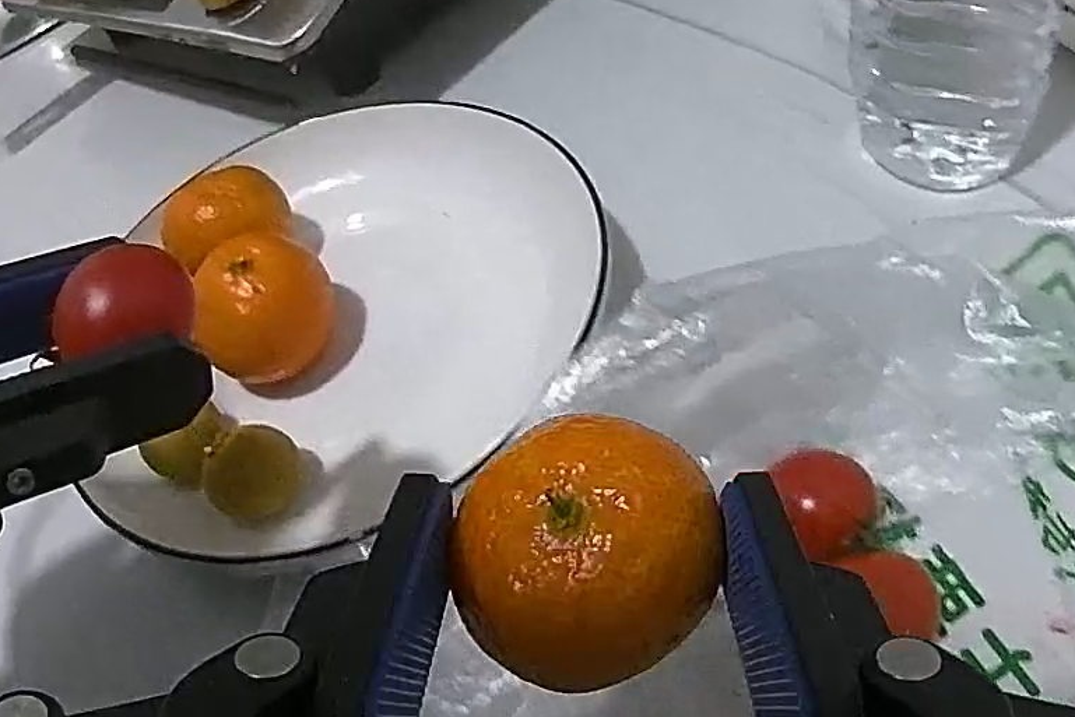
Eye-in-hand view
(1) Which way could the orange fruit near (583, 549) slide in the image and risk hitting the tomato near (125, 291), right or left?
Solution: left
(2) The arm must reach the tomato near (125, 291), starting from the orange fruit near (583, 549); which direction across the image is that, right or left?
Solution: left
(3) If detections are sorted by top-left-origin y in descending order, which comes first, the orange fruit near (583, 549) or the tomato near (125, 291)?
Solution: the orange fruit
